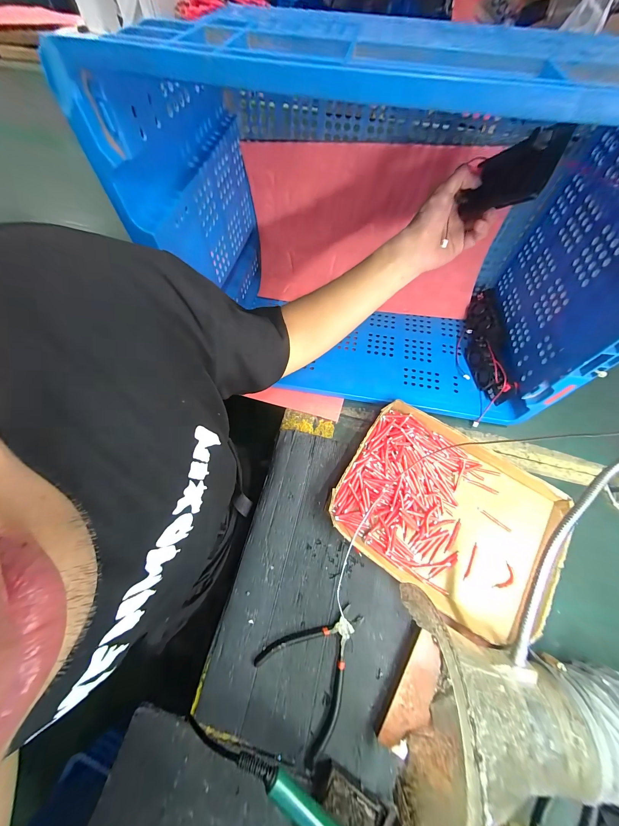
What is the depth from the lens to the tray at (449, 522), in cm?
43.3
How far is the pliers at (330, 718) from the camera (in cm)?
36.8
